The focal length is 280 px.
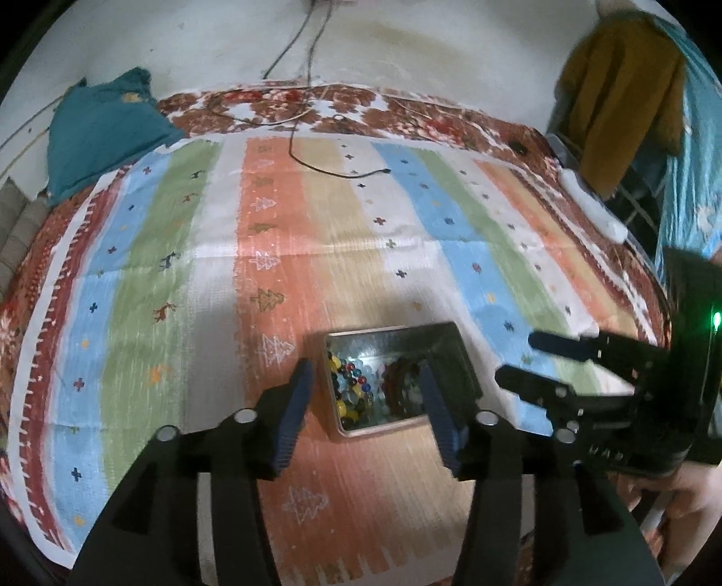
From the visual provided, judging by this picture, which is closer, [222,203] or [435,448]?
[435,448]

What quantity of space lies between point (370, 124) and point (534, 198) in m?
0.56

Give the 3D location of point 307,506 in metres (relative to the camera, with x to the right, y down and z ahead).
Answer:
(-0.052, 0.187, 0.193)

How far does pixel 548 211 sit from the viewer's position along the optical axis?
70.2cm

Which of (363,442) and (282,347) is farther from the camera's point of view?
(282,347)

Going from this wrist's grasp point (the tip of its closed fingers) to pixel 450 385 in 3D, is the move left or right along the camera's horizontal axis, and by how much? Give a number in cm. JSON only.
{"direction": "right", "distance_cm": 3.0}

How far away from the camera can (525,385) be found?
135mm

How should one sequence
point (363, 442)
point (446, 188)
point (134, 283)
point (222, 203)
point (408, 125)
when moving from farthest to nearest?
point (408, 125) > point (446, 188) > point (222, 203) > point (134, 283) > point (363, 442)

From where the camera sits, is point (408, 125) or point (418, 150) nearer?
point (418, 150)

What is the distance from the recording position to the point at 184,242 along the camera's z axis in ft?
1.10

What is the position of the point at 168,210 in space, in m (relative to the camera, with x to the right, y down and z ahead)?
(-0.335, -0.148, 0.367)

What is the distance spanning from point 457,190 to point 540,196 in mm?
415

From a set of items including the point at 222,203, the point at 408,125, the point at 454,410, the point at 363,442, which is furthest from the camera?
the point at 408,125

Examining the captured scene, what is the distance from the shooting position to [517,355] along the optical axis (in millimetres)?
347

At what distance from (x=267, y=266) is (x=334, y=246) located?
0.335 feet

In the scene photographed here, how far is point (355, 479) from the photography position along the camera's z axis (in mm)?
221

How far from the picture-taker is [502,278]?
17.38 inches

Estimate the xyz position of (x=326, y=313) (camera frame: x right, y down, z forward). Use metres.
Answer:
(-0.048, 0.018, 0.329)

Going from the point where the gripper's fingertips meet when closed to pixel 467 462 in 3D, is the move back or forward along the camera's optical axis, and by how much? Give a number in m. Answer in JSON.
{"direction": "back", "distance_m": 0.070}

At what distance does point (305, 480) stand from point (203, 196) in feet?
1.49

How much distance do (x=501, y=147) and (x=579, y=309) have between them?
74.5 centimetres

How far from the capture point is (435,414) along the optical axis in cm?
8.7

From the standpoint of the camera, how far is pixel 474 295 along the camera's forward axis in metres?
0.40

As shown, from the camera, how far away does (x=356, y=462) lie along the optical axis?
23.2 centimetres

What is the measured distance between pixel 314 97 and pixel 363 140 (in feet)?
1.01

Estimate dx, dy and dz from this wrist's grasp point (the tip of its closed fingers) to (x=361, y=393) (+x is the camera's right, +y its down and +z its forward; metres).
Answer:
(-0.005, 0.064, 0.144)

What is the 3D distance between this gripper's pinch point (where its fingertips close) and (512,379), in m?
0.09
